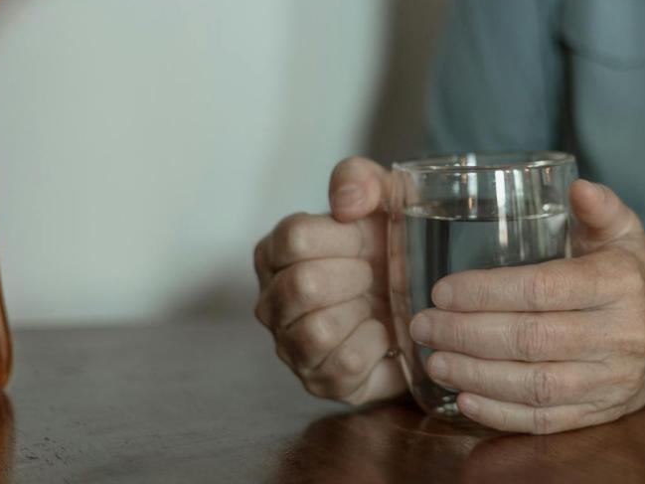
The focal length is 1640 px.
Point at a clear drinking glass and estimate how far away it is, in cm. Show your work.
Location: (466, 235)
Edges: (398, 347), (524, 153)
Size in the image = sqrt((524 - 398)^2 + (347 - 153)^2) = 231 px
Real size ≈ 9.6 cm
Depth = focal length * real size / size in the image = 1640 * 9.6 / 231 = 68.2 cm
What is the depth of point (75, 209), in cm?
97.7
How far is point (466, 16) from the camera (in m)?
1.01
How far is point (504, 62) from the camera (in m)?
1.00
